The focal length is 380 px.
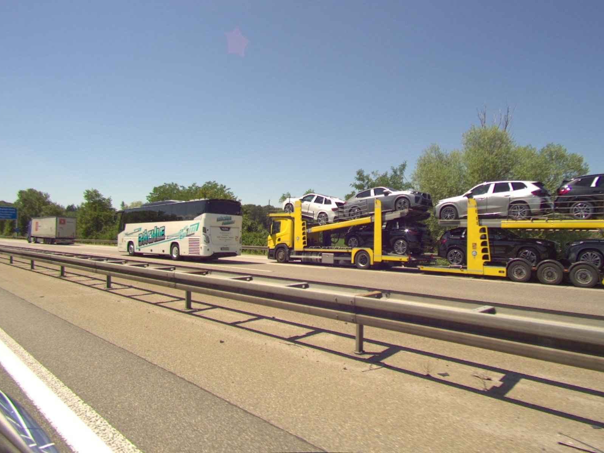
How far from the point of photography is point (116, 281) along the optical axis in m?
11.8

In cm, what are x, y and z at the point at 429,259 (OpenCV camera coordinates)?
(542, 136, 1589)

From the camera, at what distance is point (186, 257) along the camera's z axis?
21303 millimetres

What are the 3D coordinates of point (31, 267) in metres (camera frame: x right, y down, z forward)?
(-11.69, 1.74, 16.70)

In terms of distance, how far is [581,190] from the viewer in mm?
12591

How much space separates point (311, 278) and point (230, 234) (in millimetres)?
6197

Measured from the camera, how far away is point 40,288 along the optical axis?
10250mm

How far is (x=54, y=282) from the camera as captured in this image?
11.5m

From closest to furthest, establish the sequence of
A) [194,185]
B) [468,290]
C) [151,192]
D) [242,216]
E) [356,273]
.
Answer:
[468,290] → [356,273] → [242,216] → [194,185] → [151,192]

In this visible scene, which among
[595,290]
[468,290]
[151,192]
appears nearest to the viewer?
[468,290]

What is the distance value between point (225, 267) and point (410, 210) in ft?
30.7

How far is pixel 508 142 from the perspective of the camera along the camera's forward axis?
1020 inches

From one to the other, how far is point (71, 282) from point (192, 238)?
9391 millimetres

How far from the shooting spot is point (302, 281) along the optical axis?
41.3ft

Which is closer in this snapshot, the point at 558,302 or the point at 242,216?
the point at 558,302

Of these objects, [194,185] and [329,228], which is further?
[194,185]

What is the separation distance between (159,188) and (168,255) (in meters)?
42.6

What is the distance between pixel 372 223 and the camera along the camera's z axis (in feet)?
58.4

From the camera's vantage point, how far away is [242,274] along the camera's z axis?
48.3ft

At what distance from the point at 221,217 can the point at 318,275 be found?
6571mm

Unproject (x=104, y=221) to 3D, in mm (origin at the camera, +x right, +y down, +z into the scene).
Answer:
(-36515, -881, 70910)

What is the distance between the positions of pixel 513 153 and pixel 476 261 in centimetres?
1224

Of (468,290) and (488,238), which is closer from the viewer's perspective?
(468,290)
